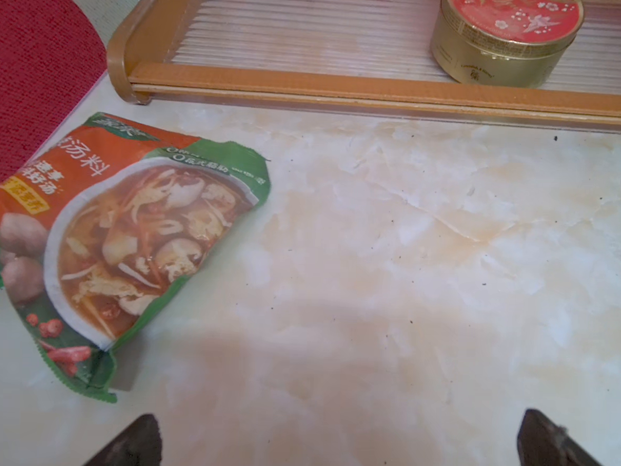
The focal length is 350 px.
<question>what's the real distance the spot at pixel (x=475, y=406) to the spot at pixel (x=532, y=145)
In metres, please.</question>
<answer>0.168 metres</answer>
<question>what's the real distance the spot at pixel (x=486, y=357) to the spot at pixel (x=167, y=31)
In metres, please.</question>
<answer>0.299 metres</answer>
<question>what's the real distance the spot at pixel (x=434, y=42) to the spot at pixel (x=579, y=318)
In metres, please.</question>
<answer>0.213 metres</answer>
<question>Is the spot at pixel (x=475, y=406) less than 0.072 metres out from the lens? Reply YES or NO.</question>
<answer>NO</answer>
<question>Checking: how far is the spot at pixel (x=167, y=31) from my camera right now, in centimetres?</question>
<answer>27.8 centimetres</answer>
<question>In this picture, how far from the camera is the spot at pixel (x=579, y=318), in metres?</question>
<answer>0.162 metres</answer>
